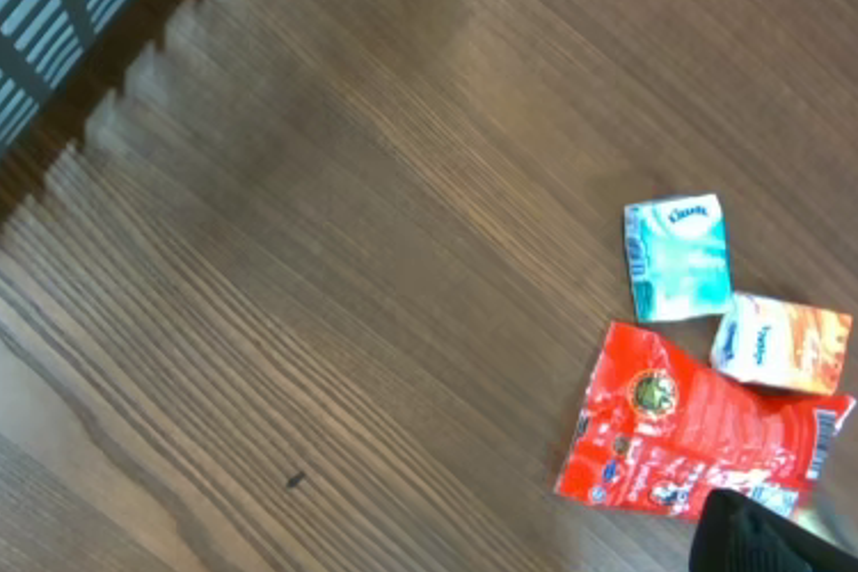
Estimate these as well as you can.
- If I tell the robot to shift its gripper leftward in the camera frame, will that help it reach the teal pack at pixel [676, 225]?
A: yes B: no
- B
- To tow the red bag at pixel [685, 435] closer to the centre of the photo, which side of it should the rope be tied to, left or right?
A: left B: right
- A
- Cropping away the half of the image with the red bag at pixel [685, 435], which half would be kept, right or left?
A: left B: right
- A
